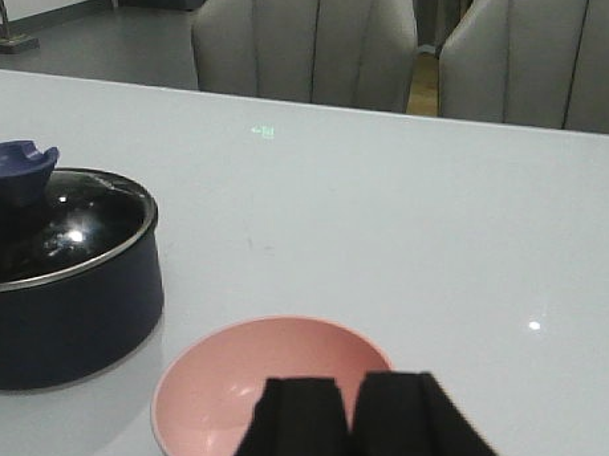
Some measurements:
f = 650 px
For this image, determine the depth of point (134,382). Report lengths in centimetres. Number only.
44.8
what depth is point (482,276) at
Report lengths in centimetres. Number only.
55.2
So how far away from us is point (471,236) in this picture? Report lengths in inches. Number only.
24.1
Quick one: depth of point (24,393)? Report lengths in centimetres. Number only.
44.1
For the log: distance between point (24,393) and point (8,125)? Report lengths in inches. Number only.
21.6
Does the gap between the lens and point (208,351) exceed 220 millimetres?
Yes.
